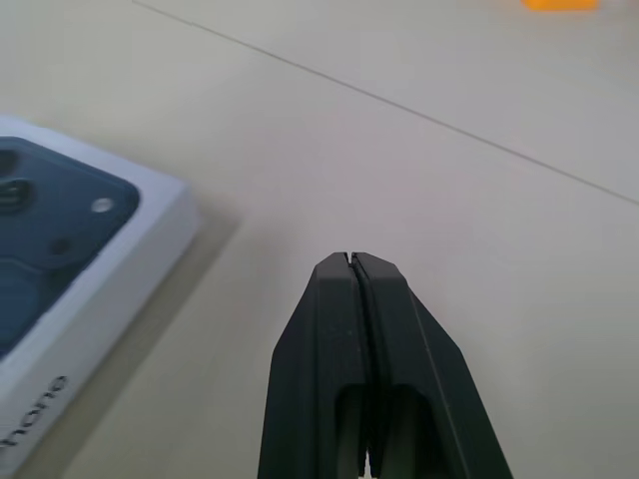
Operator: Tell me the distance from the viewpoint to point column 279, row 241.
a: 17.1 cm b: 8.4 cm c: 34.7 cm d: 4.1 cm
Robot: a
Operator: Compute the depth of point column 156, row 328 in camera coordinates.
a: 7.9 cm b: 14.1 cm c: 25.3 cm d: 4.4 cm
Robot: b
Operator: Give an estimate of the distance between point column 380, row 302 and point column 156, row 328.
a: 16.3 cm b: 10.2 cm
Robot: b
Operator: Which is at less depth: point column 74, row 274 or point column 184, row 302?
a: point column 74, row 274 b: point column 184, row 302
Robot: a
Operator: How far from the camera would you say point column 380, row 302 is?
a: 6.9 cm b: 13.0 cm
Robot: a
